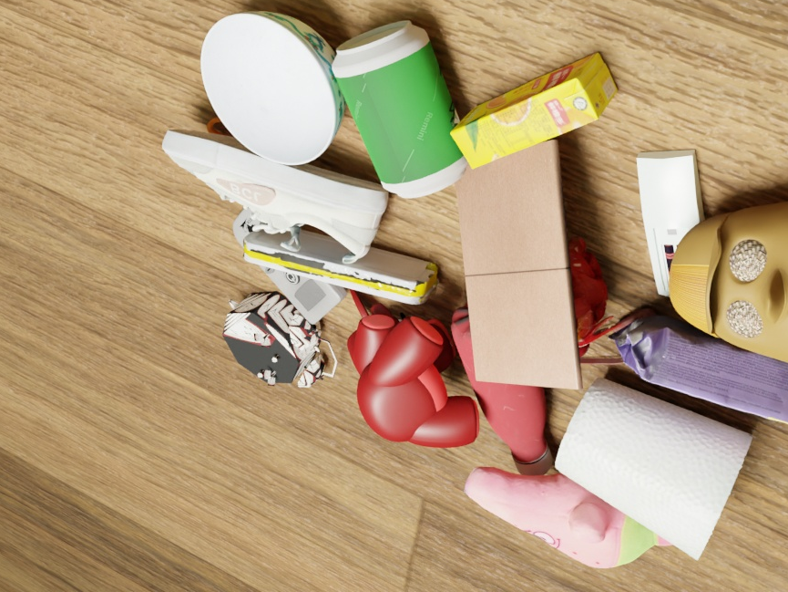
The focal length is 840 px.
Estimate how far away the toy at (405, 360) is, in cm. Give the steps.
Edge pixels: (353, 291), (472, 442)
Real span parallel to the image plane ≈ 20.8 cm
Span in pixels = √((472 − 353)² + (442 − 291)²) = 192 px
Distance from the camera = focal length × real span ÷ span in pixels = 840 × 20.8 ÷ 192 = 91.0 cm
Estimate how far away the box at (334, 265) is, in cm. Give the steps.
Edge pixels: (244, 237), (434, 288)
Real span parallel to the image plane ≈ 20.8 cm
Span in pixels = √((434 − 244)² + (288 − 237)²) = 197 px
Distance from the camera = focal length × real span ÷ span in pixels = 840 × 20.8 ÷ 197 = 88.7 cm
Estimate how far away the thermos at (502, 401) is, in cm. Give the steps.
Edge pixels: (461, 307), (550, 468)
Real span parallel to the image plane ≈ 19.8 cm
Span in pixels = √((550 − 461)² + (468 − 307)²) = 184 px
Distance from the camera = focal length × real span ÷ span in pixels = 840 × 19.8 ÷ 184 = 90.4 cm
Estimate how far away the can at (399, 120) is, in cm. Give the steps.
Edge pixels: (371, 29), (434, 193)
Real span parallel to the image plane ≈ 15.6 cm
Span in pixels = √((434 − 371)² + (193 − 29)²) = 176 px
Distance from the camera = focal length × real span ÷ span in pixels = 840 × 15.6 ÷ 176 = 74.5 cm
